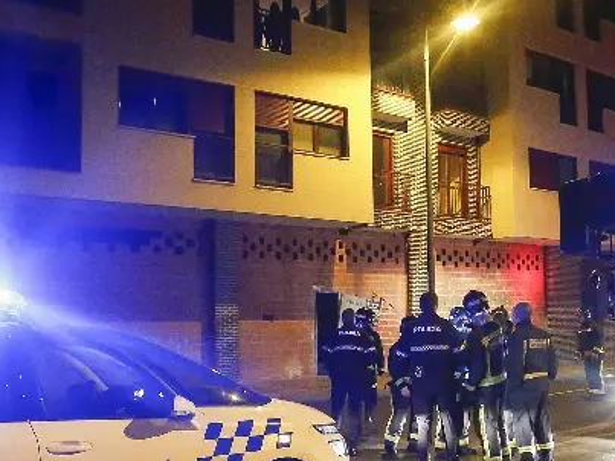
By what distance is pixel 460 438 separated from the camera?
822cm

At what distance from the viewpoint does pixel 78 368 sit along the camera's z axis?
15.9 feet

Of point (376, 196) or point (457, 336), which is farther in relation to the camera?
point (376, 196)

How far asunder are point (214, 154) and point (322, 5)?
5.38 m

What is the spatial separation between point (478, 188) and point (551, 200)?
2.62 meters

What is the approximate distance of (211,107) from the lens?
57.9ft

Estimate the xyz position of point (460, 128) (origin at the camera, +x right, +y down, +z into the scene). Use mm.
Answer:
(4511, -2945, 22792)

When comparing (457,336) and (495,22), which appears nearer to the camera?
(457,336)

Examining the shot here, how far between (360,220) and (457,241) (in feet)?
15.0

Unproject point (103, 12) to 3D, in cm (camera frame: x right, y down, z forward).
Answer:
(-424, -447, 1646)

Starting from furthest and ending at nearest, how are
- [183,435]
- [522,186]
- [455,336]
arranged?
[522,186] > [455,336] > [183,435]

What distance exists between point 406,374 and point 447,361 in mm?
556

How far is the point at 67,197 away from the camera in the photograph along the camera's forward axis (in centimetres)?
1543

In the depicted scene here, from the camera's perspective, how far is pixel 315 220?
741 inches

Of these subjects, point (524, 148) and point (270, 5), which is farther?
point (524, 148)

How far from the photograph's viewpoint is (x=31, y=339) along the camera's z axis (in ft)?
14.5

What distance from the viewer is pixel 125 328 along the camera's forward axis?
648 inches

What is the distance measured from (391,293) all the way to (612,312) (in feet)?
36.7

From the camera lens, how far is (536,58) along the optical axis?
24.7 m

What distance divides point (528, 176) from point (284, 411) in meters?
19.8

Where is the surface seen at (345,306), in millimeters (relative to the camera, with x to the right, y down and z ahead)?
(1008, 1996, 19868)

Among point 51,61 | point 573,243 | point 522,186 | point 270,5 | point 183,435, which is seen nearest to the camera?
point 183,435

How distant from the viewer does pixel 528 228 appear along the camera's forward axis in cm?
2311
